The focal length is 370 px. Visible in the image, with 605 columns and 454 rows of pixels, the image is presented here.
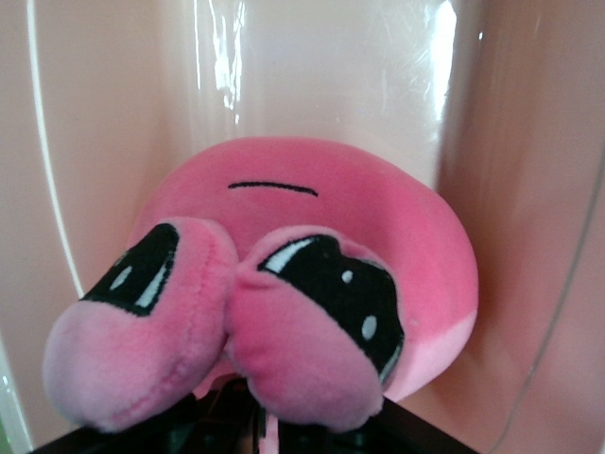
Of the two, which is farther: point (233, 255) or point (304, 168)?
point (304, 168)

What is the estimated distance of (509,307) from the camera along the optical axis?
0.584 ft

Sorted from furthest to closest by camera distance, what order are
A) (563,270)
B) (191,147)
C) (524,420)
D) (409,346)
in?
(191,147) > (524,420) > (563,270) > (409,346)

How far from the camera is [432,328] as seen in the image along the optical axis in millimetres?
131

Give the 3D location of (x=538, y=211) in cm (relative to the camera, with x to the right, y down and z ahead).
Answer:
(10.6, -0.8, 16.5)

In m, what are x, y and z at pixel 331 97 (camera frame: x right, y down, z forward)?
(0.017, -0.082, 0.229)

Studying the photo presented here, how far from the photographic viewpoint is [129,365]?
0.08 metres

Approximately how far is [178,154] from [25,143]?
10.2 centimetres

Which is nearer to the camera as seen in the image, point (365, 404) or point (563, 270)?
point (365, 404)

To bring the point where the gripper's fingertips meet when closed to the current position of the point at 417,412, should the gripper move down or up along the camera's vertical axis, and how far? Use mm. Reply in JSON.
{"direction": "down", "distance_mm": 50}

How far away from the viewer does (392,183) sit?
136 millimetres

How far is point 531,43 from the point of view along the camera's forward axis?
18.2 cm

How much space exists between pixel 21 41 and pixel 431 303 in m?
0.19

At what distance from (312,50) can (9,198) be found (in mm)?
174

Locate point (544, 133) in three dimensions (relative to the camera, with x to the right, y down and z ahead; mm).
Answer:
(111, -44, 168)

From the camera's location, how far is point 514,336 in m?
0.17

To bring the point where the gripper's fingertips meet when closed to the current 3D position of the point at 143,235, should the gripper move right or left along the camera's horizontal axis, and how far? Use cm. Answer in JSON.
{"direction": "left", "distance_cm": 5.1}

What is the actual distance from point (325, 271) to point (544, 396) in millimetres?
133

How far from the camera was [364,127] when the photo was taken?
0.762ft

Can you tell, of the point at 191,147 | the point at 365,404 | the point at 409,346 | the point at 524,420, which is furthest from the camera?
the point at 191,147

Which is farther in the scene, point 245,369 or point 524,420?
point 524,420

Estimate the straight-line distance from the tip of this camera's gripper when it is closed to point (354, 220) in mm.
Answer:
78

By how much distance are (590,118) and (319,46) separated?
0.481 feet

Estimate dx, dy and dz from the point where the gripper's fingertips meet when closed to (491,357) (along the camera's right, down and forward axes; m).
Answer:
(0.108, 0.007, 0.026)

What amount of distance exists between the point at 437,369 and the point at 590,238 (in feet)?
0.25

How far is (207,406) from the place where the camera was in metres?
0.11

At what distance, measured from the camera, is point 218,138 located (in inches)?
9.72
